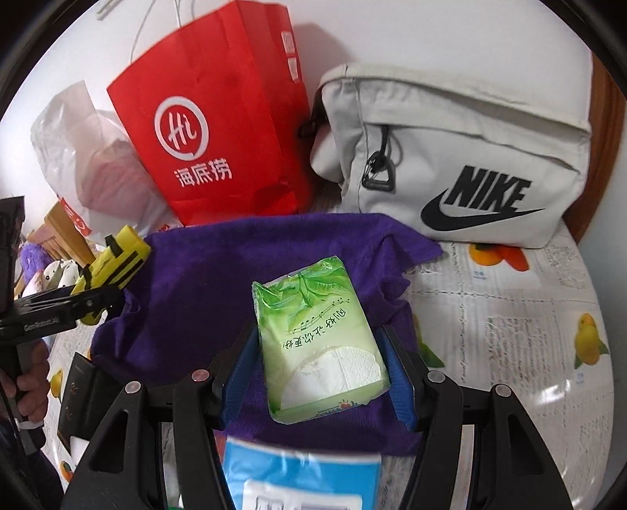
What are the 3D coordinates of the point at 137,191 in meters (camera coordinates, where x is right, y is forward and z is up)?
(-0.290, 0.293, 0.121)

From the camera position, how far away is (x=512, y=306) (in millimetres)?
179

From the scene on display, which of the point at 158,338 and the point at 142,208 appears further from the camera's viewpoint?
the point at 142,208

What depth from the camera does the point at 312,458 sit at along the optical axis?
0.096 m

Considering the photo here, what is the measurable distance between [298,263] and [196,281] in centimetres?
12.6

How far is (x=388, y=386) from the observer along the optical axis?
0.088 meters

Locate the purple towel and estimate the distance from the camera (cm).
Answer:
(220,283), 25.5 cm

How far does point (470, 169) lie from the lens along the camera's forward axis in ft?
0.558

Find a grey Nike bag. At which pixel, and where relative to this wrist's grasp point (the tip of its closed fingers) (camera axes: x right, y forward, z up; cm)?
(451,157), offset (11.4, 4.2, 13.1)

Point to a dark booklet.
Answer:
(80,400)

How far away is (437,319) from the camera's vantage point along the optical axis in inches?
7.57

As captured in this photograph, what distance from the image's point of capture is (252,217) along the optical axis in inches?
10.36

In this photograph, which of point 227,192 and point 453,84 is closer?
point 453,84

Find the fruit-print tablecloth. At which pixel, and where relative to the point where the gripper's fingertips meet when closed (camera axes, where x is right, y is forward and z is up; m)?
(510,322), offset (0.179, 0.042, -0.016)

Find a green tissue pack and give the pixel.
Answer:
(318, 337)

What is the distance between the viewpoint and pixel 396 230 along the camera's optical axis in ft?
0.697

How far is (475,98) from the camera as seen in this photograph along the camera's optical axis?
0.139 m

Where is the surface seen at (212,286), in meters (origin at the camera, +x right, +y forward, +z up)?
(-0.120, 0.253, -0.023)

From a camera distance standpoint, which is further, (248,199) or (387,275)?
(248,199)

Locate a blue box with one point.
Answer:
(302, 483)

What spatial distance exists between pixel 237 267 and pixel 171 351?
0.397 feet

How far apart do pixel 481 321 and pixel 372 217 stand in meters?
0.146

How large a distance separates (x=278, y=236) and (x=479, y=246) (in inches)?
9.02
